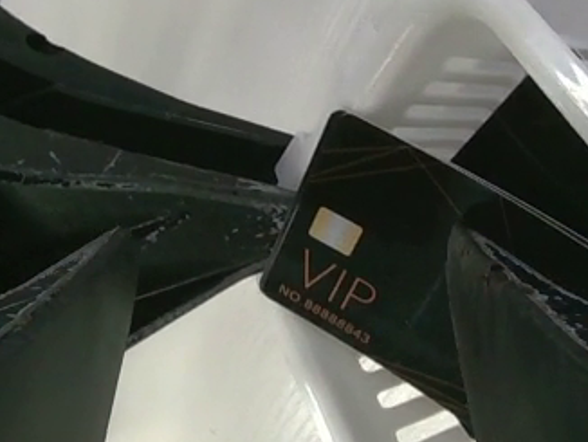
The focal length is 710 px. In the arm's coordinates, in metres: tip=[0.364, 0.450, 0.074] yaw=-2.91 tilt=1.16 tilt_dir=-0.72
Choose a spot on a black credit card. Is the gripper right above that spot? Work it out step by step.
Black credit card: pixel (356, 267)
Spot straight below the gripper: (459, 224)
Offset right in the image ~ 0.005 m (measured in the arm's xy plane; from this camera angle, the point appears left of the landing spot)
Offset up in the image ~ -0.006 m
Image right, in the arm's axes = (cos(yaw), sin(yaw)) = (cos(-2.91), sin(-2.91)) = (-0.973, -0.230)
Image up, in the arm's axes = (-sin(yaw), cos(yaw)) = (0.230, -0.973)
Move = offset right * image right + offset up * image up = 0.005 * (-0.973, -0.230) + (-0.006) * (0.230, -0.973) = (-0.006, 0.005) m
Target = tip + move = (0.364, 0.450) + (-0.006, 0.005) = (0.358, 0.455) m
Length of the move = sqrt((-0.006)**2 + 0.005**2) = 0.008 m
Lined up (within 0.02 m)? 0.008 < 0.02, so yes
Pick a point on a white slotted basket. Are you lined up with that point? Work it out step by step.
White slotted basket: pixel (451, 47)
Spot straight below the gripper: (459, 224)
Offset right in the image ~ 0.025 m
Offset up in the image ~ 0.040 m
Image right, in the arm's axes = (cos(yaw), sin(yaw)) = (cos(-2.91), sin(-2.91)) = (-0.973, -0.230)
Image up, in the arm's axes = (-sin(yaw), cos(yaw)) = (0.230, -0.973)
Move = offset right * image right + offset up * image up = 0.025 * (-0.973, -0.230) + 0.040 * (0.230, -0.973) = (-0.015, -0.045) m
Target = tip + move = (0.364, 0.450) + (-0.015, -0.045) = (0.349, 0.405) m
Length of the move = sqrt((-0.015)**2 + (-0.045)**2) = 0.047 m
Lined up (within 0.02 m)? 0.047 >= 0.02, so no
